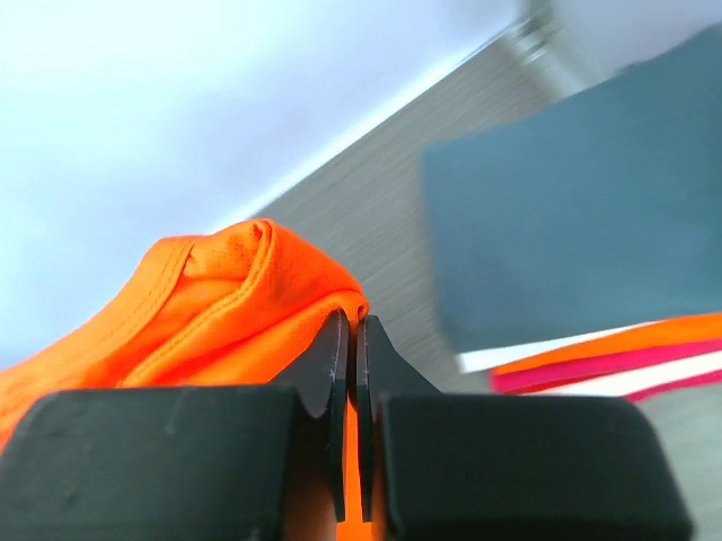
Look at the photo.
Input: In terms of distance from the camera, by what margin does the spot at pixel (579, 325) exceed the orange cloth at (214, 310)?
A: 31.5 cm
B: 16.9 cm
C: 9.1 cm
Output: B
Input: Nearer to camera: the spot at pixel (33, 343), or the spot at pixel (149, 133)?
A: the spot at pixel (33, 343)
B: the spot at pixel (149, 133)
Output: B
Input: How much greater is the camera distance to the spot at pixel (244, 238) than to the spot at pixel (348, 358)?
A: 1.7 cm
B: 0.4 cm
C: 0.8 cm
D: 3.6 cm
Output: D
Input: Which one is farther, camera-wise: the spot at pixel (309, 333) or the spot at pixel (129, 95)?
A: the spot at pixel (129, 95)
B: the spot at pixel (309, 333)
Output: A
Input: Quick check: how far is the spot at pixel (129, 95) from the orange cloth at (214, 310)?
A: 44.7 cm
B: 65.2 cm
Output: A
